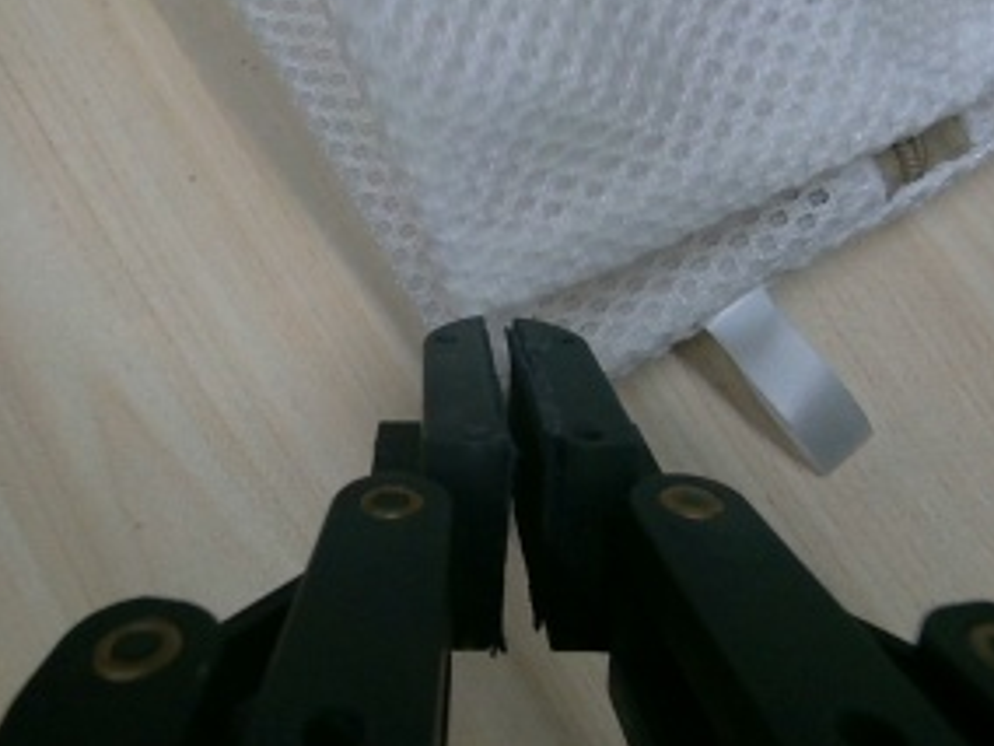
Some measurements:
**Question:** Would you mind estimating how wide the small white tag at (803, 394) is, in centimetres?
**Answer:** 1.1 centimetres

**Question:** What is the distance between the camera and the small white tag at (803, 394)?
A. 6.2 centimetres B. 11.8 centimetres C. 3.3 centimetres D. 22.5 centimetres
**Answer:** B.

